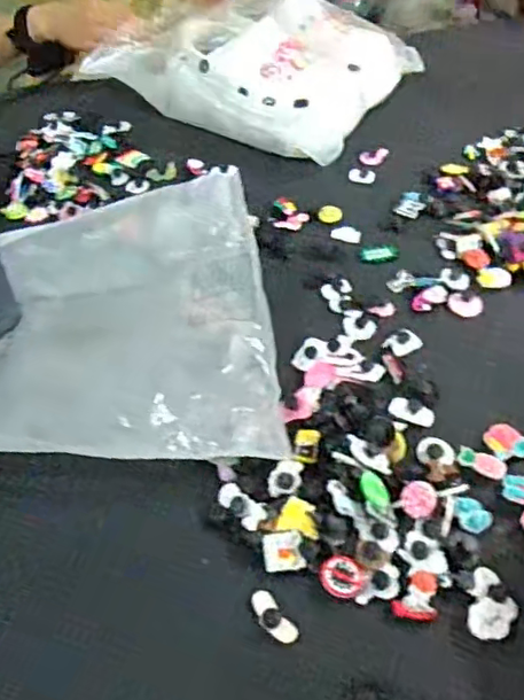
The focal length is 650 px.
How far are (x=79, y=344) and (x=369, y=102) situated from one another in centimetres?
42.1

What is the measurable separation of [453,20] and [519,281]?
833mm

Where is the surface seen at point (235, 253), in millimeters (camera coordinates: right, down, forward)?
(-23, -85, 571)

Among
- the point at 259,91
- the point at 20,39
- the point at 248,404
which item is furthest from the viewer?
the point at 20,39

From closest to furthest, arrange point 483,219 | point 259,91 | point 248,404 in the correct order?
point 248,404 < point 483,219 < point 259,91

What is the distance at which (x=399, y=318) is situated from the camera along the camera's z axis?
55.8 cm

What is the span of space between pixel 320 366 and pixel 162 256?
0.188 m

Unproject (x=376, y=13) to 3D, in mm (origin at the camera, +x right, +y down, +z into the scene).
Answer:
(215, -629, 1188)

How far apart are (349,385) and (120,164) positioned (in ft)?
1.278

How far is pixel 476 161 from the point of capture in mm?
694

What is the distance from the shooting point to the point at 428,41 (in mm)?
1166

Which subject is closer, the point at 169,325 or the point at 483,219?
the point at 169,325

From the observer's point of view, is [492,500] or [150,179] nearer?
[492,500]

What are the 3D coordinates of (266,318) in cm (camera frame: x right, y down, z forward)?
(0.3, -2.6, 52.4)

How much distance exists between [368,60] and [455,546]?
553 mm

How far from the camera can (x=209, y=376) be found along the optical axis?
495mm

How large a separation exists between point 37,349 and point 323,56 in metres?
0.455

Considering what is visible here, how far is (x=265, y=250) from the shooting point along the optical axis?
24.07 inches

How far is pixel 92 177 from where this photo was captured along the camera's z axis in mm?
695

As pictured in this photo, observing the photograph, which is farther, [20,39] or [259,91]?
[20,39]

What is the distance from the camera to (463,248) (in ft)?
1.986

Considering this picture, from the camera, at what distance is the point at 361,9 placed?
3.978 ft

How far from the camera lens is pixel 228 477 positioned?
464 millimetres
